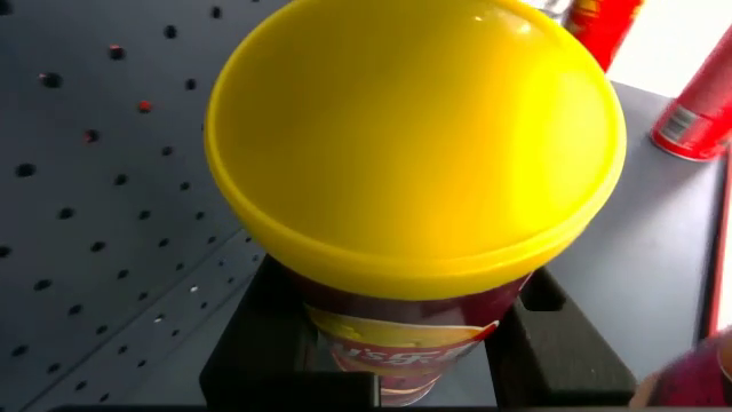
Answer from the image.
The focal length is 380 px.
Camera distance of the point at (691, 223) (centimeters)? about 32.6 cm
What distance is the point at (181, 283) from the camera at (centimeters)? about 26.2 cm
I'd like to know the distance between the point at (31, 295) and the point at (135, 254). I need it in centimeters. about 5.1 cm
